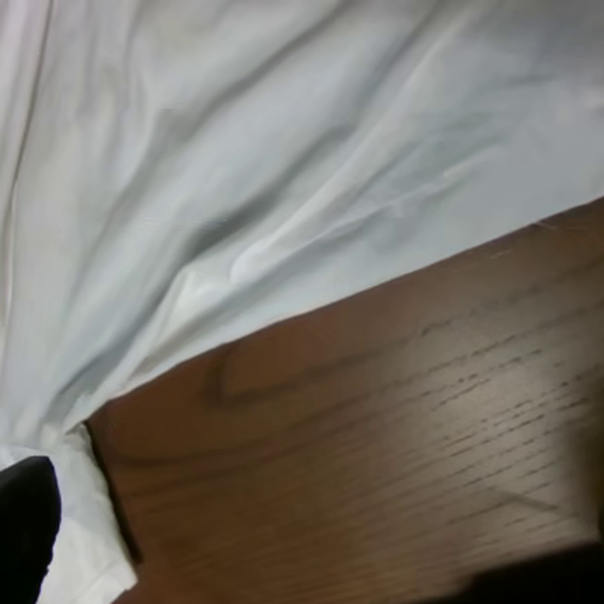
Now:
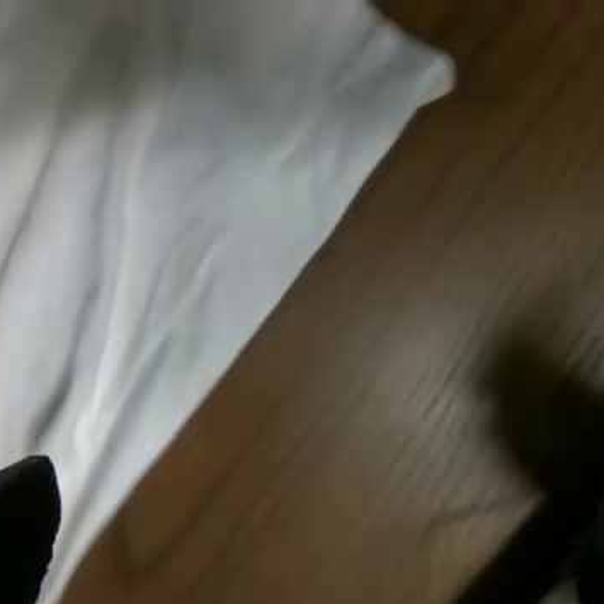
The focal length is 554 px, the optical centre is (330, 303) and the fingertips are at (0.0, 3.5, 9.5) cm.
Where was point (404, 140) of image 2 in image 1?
out of view
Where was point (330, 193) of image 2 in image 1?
out of view
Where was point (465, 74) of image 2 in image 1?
out of view
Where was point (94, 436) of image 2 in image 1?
[256, 264]
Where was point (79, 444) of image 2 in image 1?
[237, 265]
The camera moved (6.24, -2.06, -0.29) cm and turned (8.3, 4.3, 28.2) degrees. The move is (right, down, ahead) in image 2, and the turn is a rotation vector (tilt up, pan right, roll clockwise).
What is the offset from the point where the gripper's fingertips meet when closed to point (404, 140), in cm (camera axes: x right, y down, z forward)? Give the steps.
Match in image 1: out of view, so can't triangulate
Depth ≈ 21.0 cm
Right of the camera = (x − centre x) × depth ÷ focal length = (404 − 330) × 21.0 ÷ 554 = 2.8 cm
Down from the camera = (y − centre y) × depth ÷ focal length = (140 − 303) × 21.0 ÷ 554 = -6.2 cm
Offset = (right, down, depth) − fingertips = (2.8, -6.2, 21.0) − (0.0, 3.5, 9.5) = (2.8, -9.7, 11.5) cm
Would closing now pinch that exact spot? no
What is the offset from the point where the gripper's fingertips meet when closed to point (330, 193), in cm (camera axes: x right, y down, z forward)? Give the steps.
Match in image 1: out of view, so can't triangulate
Depth ≈ 21.7 cm
Right of the camera = (x − centre x) × depth ÷ focal length = (330 − 330) × 21.7 ÷ 554 = 0.0 cm
Down from the camera = (y − centre y) × depth ÷ focal length = (193 − 303) × 21.7 ÷ 554 = -4.3 cm
Offset = (right, down, depth) − fingertips = (0.0, -4.3, 21.7) − (0.0, 3.5, 9.5) = (0.0, -7.8, 12.2) cm
Would closing now pinch that exact spot? no
